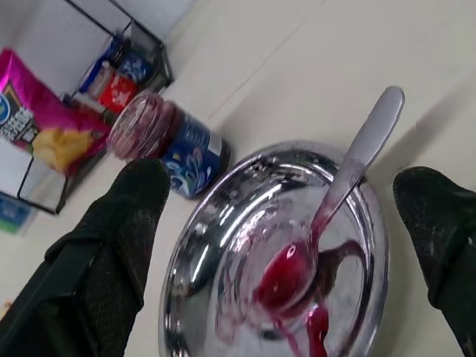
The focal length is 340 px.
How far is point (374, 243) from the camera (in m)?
0.13
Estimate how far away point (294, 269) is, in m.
0.17
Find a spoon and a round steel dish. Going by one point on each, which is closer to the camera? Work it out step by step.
Spoon: at (289, 275), depth ≈ 17.0 cm
Round steel dish: at (293, 172), depth ≈ 20.1 cm
Compare the depths: 17.0 < 20.1
Answer: spoon
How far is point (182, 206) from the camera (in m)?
0.30
